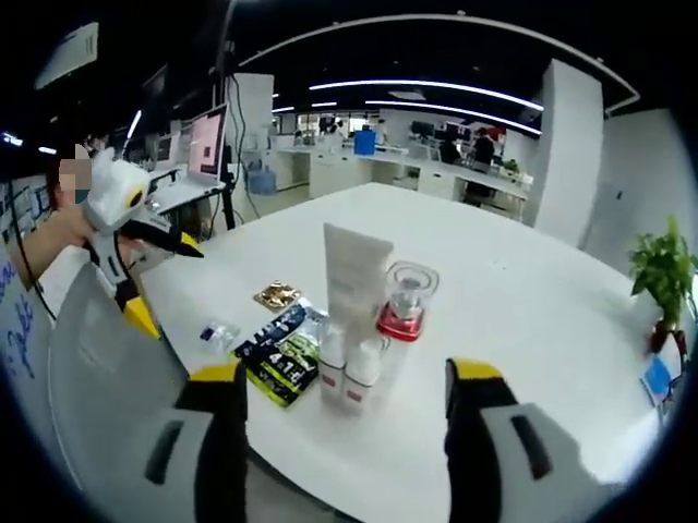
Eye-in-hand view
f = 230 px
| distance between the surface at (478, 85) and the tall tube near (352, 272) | 4.78 m |
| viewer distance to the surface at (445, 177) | 2.07 m |
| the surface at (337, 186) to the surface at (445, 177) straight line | 1.37 m |
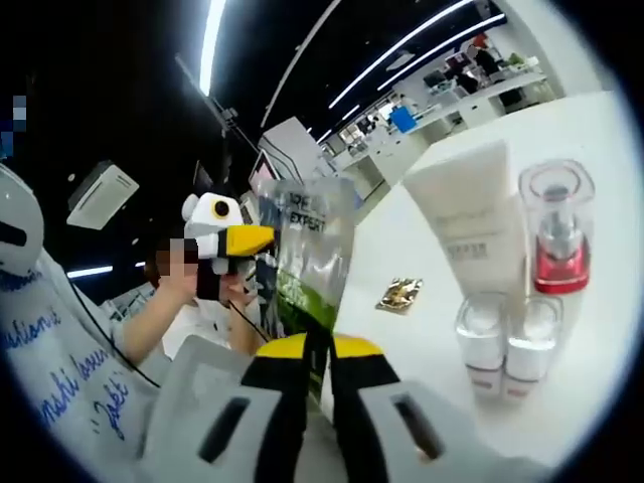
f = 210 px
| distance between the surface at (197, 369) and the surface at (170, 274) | 0.14 m |
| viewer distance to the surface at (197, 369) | 0.21 m |
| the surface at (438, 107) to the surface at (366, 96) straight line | 2.69 m |
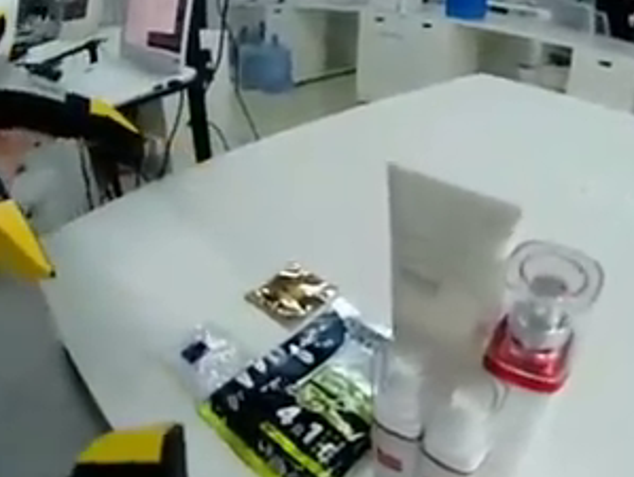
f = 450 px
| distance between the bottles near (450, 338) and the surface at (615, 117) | 0.95 m |
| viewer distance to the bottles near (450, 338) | 0.19 m |
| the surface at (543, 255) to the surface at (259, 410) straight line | 0.22 m |
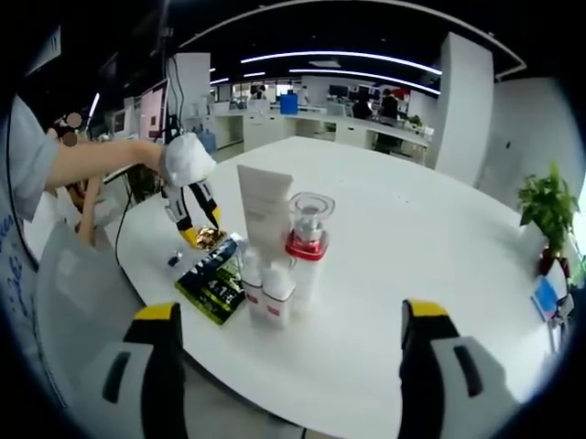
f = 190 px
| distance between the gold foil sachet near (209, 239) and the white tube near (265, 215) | 0.23 m |
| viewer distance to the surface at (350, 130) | 2.09 m |
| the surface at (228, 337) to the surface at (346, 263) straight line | 0.22 m |
